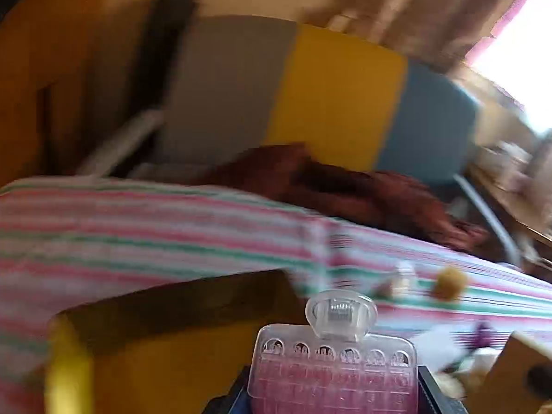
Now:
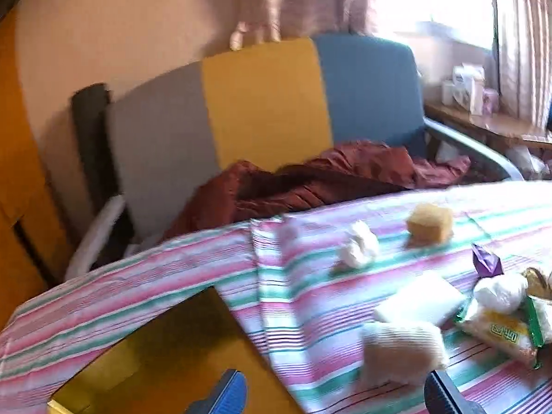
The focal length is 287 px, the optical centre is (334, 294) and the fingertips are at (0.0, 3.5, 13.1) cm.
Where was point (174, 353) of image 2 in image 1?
[217, 314]
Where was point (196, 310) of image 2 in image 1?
[253, 286]
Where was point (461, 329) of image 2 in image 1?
[456, 377]
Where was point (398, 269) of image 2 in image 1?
[419, 311]
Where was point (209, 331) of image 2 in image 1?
[257, 308]
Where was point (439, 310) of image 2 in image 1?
[445, 358]
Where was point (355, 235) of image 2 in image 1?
[400, 270]
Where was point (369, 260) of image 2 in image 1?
[401, 295]
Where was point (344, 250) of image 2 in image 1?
[387, 279]
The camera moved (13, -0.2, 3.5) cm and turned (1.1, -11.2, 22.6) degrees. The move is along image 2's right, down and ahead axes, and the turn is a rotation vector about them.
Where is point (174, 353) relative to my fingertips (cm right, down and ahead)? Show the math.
Same point in image 1: (217, 314)
Lens distortion: too large to triangulate
Depth by eye ≈ 28.9 cm
Right of the camera ≈ -18.5 cm
Down from the camera ≈ 6.8 cm
Offset = (right, down, depth) - fingertips = (-18.5, 6.8, 28.9) - (0.0, 3.5, 13.1) = (-18.5, 3.3, 15.8) cm
Between the fingers? no
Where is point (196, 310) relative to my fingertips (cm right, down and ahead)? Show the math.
Same point in image 1: (253, 286)
Lens distortion: too large to triangulate
Depth by eye ≈ 28.3 cm
Right of the camera ≈ -14.9 cm
Down from the camera ≈ 1.7 cm
Offset = (right, down, depth) - fingertips = (-14.9, 1.7, 28.3) - (0.0, 3.5, 13.1) = (-14.9, -1.8, 15.2) cm
Between the fingers? no
